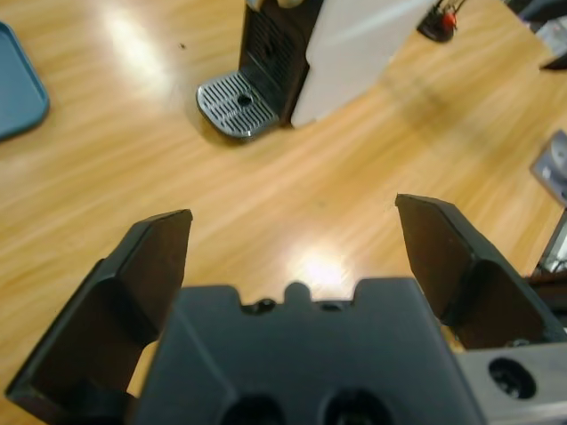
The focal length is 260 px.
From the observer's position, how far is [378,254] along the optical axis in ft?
1.073

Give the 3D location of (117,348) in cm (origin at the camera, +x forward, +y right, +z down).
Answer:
(7.5, -4.8, 4.0)

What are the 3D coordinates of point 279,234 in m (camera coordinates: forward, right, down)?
(0.304, -0.004, 0.025)

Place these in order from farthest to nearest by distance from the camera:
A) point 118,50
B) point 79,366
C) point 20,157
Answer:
point 118,50
point 20,157
point 79,366

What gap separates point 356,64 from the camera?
32.3cm

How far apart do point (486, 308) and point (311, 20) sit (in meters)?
0.248

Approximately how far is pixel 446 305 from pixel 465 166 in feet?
1.440

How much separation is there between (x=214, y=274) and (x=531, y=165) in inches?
23.32

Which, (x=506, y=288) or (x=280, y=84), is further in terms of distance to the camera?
(x=280, y=84)

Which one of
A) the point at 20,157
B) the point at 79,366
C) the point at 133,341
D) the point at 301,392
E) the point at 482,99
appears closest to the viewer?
the point at 301,392

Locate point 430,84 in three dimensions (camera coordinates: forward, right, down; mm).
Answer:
(486, 266, -232)

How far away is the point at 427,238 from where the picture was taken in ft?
0.309

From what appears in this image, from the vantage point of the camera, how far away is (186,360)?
0.045m

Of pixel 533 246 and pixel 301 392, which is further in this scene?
pixel 533 246

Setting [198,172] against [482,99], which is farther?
[482,99]

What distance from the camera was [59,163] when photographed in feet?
0.893

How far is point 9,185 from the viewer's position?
0.252 metres

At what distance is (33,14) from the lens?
1.074ft

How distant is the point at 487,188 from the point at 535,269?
14.2 cm

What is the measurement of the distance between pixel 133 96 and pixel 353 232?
31.0cm

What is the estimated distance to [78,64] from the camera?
31.9 cm

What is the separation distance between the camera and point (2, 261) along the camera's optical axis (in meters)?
0.228

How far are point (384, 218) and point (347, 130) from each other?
140 mm
